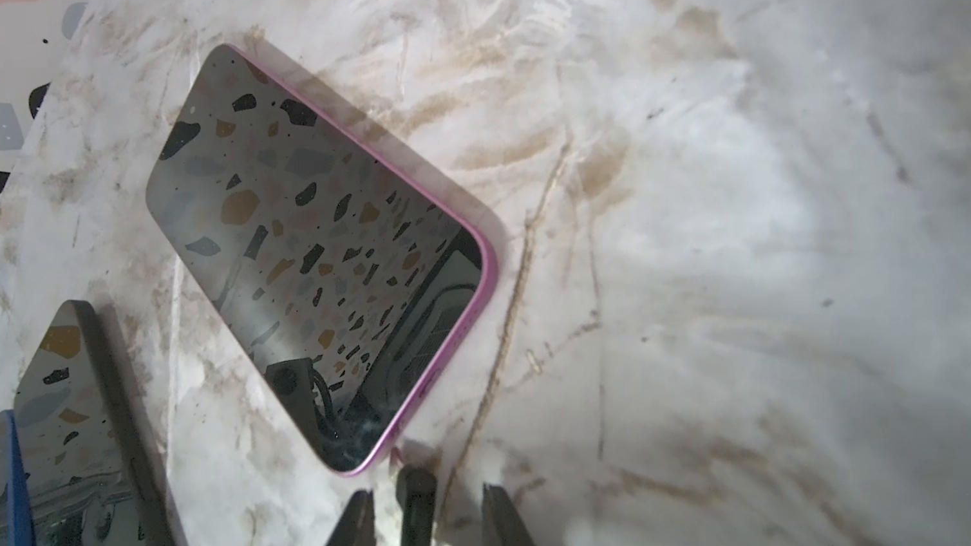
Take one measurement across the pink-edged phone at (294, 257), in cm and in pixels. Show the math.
Actual size: about 7.2 cm
Endpoints: (235, 337), (373, 152)
Size in the image = sqrt((373 - 235)^2 + (337 - 152)^2) = 231 px
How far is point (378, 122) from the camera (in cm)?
13.4
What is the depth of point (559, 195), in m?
0.10
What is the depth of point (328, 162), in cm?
12.8
